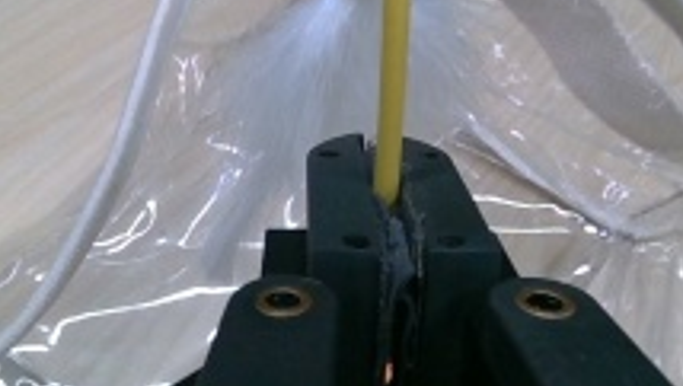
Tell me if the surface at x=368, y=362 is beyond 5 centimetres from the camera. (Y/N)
Y.
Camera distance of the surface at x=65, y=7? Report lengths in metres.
0.393 metres.
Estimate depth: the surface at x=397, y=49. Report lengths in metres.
0.092 metres.
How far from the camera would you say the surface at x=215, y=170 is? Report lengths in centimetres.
33.7 centimetres.
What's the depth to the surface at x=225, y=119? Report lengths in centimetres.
34.7 centimetres.
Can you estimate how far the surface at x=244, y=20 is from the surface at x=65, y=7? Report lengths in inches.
4.5 inches.
